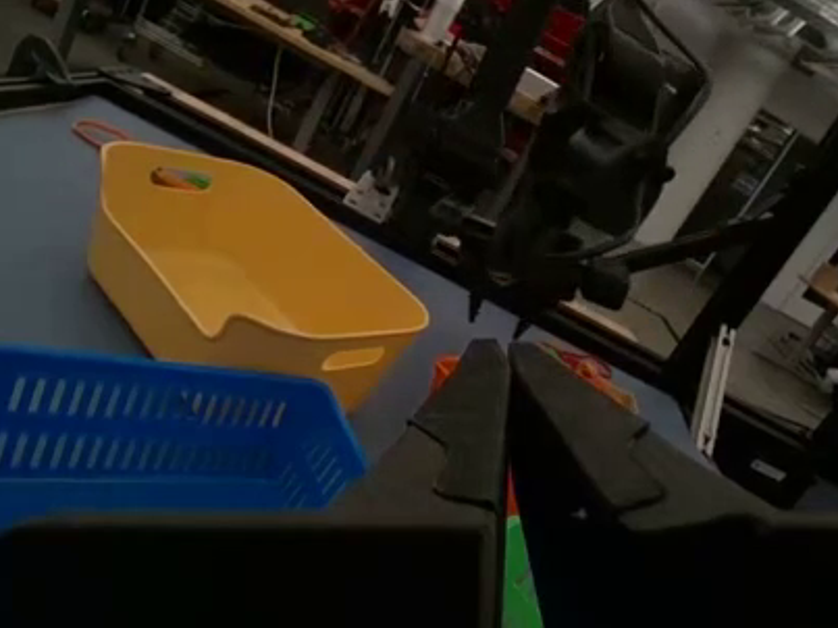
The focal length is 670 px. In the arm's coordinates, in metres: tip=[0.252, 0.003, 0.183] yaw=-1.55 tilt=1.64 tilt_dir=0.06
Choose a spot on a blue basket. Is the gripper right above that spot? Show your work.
Blue basket: at (96, 429)
Where the gripper would land: below the picture
Error right in the picture ≈ -0.094 m
Error up in the picture ≈ 0.157 m
Picture right, in the arm's axes = (cos(yaw), sin(yaw)) = (cos(-1.55), sin(-1.55)) = (0.021, -1.000)
Picture up, in the arm's axes = (-sin(yaw), cos(yaw)) = (1.000, 0.021)
Move = error right · picture right + error up · picture up = -0.094 · (0.021, -1.000) + 0.157 · (1.000, 0.021) = (0.155, 0.097) m
New position = tip + move = (0.252, 0.003) + (0.155, 0.097) = (0.407, 0.100) m
Distance to move = √(0.155² + 0.097²) = 0.183 m
Lined up (within 0.02 m)? 0.183 ≥ 0.02, so no
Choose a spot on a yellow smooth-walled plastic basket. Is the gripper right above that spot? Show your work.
Yellow smooth-walled plastic basket: at (244, 285)
Where the gripper would land: below the picture
Error right in the picture ≈ -0.094 m
Error up in the picture ≈ 0.381 m
Picture right, in the arm's axes = (cos(yaw), sin(yaw)) = (cos(-1.55), sin(-1.55)) = (0.021, -1.000)
Picture up, in the arm's axes = (-sin(yaw), cos(yaw)) = (1.000, 0.021)
Move = error right · picture right + error up · picture up = -0.094 · (0.021, -1.000) + 0.381 · (1.000, 0.021) = (0.379, 0.102) m
New position = tip + move = (0.252, 0.003) + (0.379, 0.102) = (0.631, 0.105) m
Distance to move = √(0.379² + 0.102²) = 0.392 m
Lined up (within 0.02 m)? 0.392 ≥ 0.02, so no
